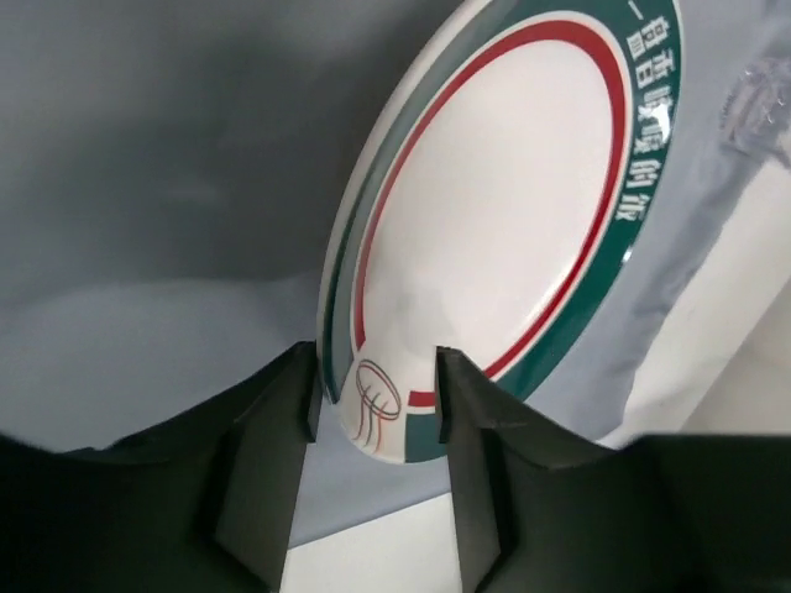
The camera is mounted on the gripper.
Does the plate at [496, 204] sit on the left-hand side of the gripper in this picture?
no
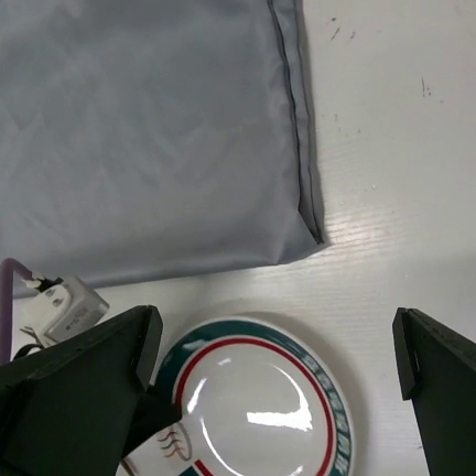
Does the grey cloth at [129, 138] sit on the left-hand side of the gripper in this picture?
yes
